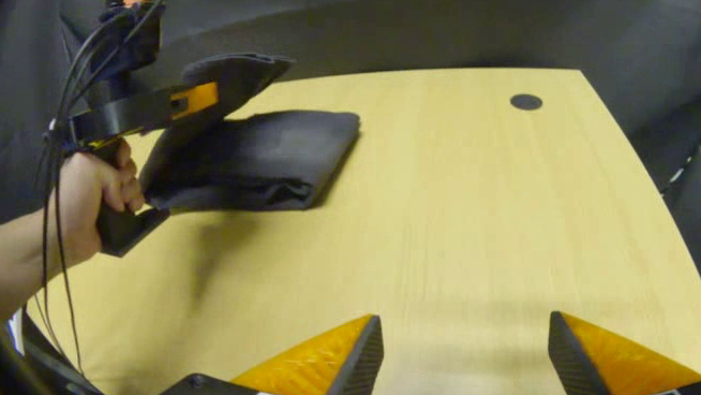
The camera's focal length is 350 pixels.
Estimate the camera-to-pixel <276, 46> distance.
56.1 cm
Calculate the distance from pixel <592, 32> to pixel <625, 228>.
32.0 cm
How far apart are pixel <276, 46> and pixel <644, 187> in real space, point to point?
61.4 cm
